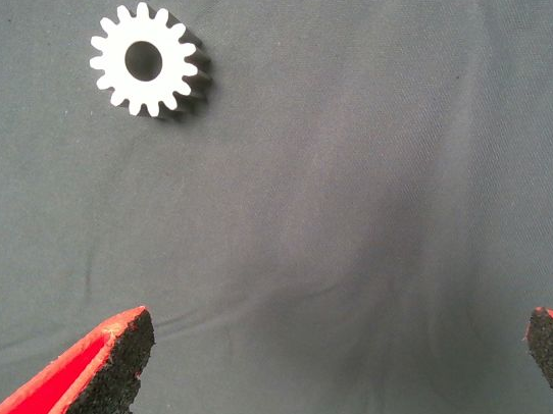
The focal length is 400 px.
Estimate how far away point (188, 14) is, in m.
0.168
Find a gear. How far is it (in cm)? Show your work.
Position in the image: (148, 66)
Edge pixels: (110, 88), (184, 27)
Size in pixels = sqrt((184 - 110)^2 + (88 - 27)^2) = 96 px
True size: about 3.8 cm
Distance = focal length * true size / size in pixels = 400 * 3.8 / 96 = 15.8 cm
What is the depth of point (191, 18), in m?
0.169
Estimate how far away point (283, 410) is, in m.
0.215
